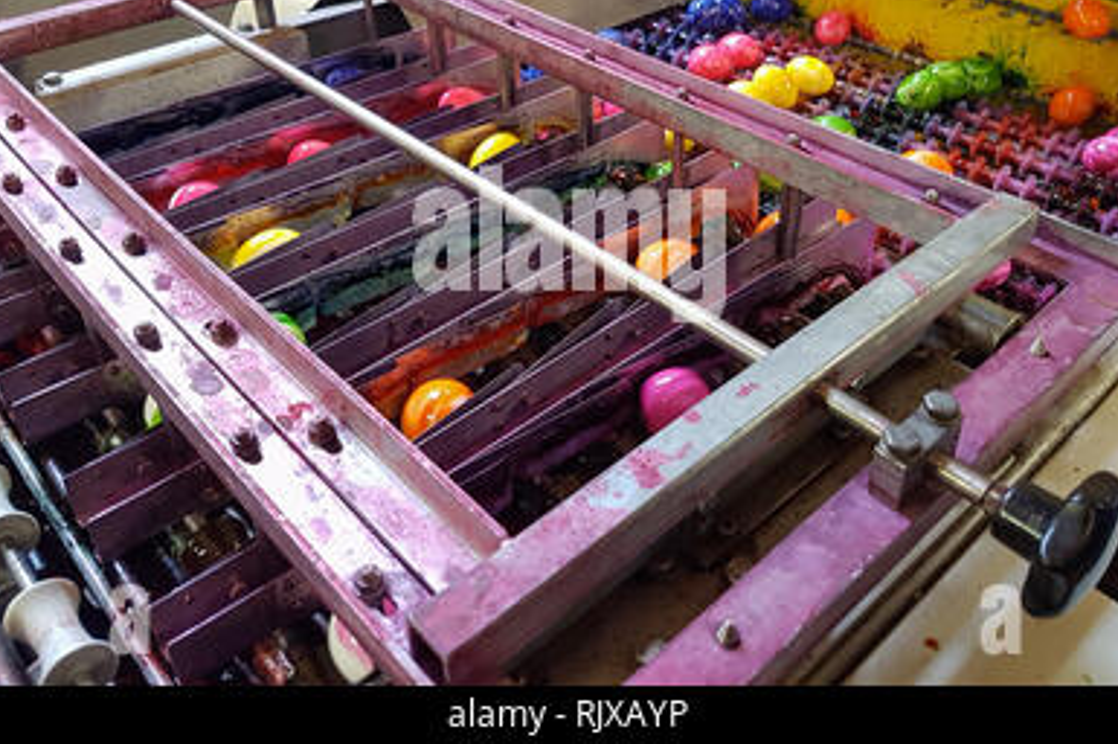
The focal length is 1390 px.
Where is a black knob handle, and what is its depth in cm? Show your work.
Position in the image: (1061, 539)
Endpoints: (1023, 605), (1102, 475)
Size in the image = √((1102 - 1023)² + (605 - 475)²) = 152 px
Actual size ≈ 8.3 cm
Distance = focal length × actual size / size in the image = 1390 × 8.3 / 152 = 75.9 cm
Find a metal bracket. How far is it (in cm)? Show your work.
Position in the image: (913, 449)
Endpoints: (878, 498), (953, 396)
Size in the image = √((953 - 878)² + (498 - 396)²) = 127 px
Actual size ≈ 7.4 cm
Distance = focal length × actual size / size in the image = 1390 × 7.4 / 127 = 81.0 cm
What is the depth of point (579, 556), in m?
0.734
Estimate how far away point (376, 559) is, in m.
0.817
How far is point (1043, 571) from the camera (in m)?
0.755
